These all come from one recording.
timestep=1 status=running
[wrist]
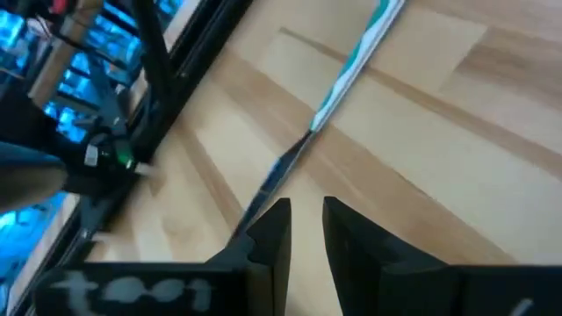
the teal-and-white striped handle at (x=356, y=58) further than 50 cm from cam no
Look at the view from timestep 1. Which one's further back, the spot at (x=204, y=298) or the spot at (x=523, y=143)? the spot at (x=523, y=143)
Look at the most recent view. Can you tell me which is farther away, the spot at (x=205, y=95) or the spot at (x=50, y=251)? the spot at (x=50, y=251)
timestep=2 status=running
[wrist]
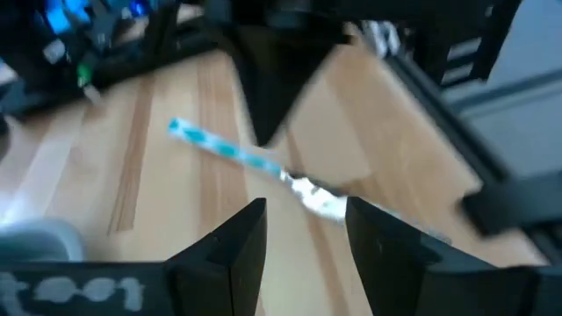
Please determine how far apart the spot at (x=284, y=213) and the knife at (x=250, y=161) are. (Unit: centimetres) 5.8 cm
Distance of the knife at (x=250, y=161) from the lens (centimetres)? 23.1 cm
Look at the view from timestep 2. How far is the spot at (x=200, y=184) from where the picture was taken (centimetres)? 22.9 cm
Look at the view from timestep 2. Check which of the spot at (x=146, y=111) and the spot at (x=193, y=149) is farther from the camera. the spot at (x=146, y=111)
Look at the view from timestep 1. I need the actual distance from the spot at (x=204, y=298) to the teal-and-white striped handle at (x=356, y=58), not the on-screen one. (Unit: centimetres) 18.7 cm
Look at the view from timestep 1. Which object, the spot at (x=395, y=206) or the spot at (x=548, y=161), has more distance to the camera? the spot at (x=395, y=206)
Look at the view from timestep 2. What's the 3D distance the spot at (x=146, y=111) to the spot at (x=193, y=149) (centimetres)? 10.6 cm
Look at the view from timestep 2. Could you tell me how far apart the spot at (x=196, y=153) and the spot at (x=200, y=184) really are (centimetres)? 3.8 cm
